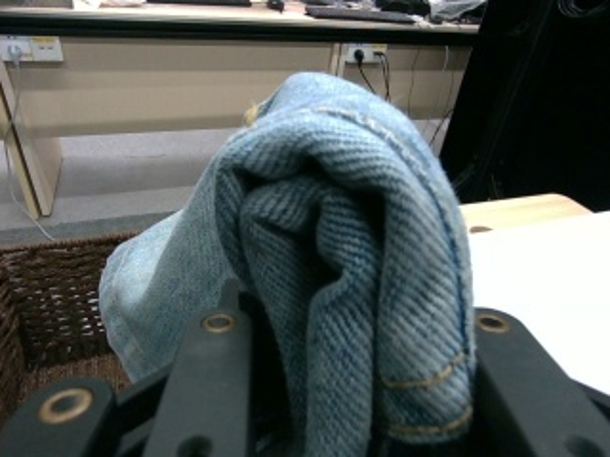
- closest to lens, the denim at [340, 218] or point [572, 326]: the denim at [340, 218]
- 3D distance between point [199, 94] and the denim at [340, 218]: 167cm
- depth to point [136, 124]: 158cm
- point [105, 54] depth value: 141cm
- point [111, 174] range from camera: 203cm
